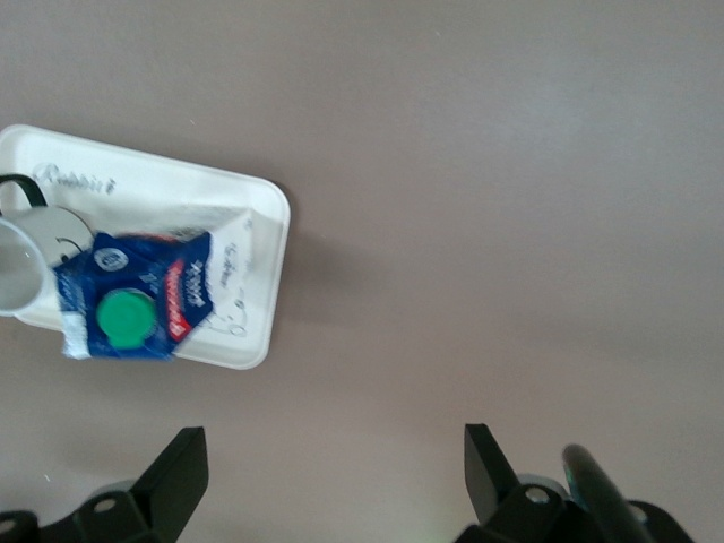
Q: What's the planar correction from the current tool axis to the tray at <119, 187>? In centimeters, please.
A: Move the gripper 24.3 centimeters left and 11.5 centimeters up.
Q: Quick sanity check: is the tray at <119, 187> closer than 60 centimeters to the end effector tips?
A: yes
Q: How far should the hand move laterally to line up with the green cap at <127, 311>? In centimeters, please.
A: Probably 13.9 centimeters left.
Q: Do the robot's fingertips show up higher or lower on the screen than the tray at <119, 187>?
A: In the photo, the robot's fingertips appear lower than the tray at <119, 187>.
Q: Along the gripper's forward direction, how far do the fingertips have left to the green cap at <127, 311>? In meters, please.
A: I'd say 0.117 meters.
